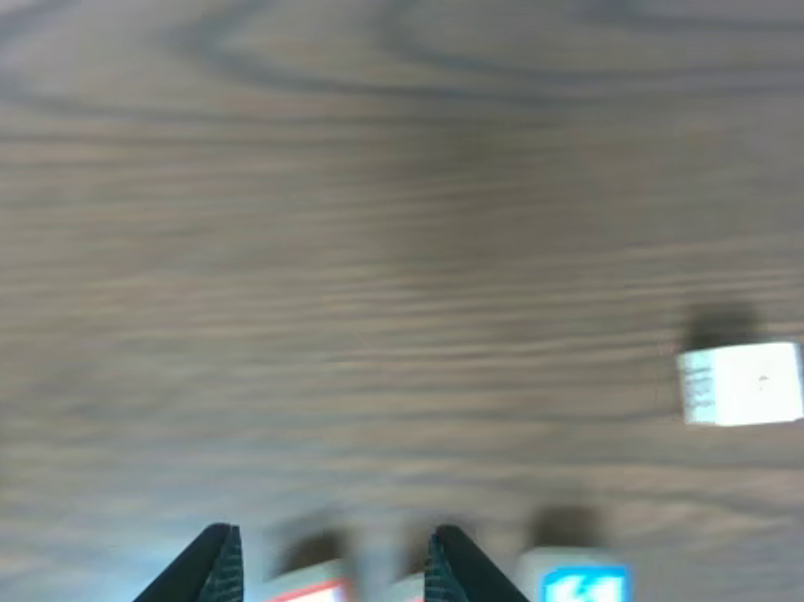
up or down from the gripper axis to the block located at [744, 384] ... down
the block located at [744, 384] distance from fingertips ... 22 centimeters
